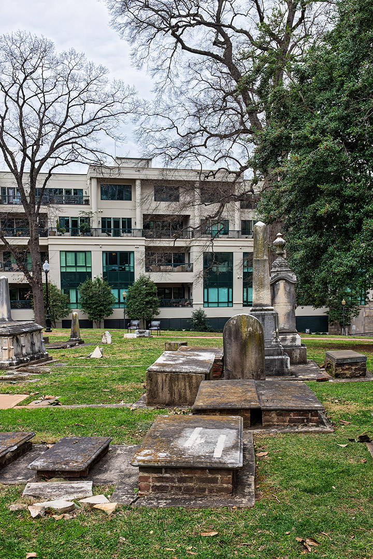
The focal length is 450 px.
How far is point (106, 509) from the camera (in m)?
3.957
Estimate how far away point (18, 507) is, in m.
3.990
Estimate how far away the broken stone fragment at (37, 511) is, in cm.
383.0
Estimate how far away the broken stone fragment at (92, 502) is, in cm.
407.4
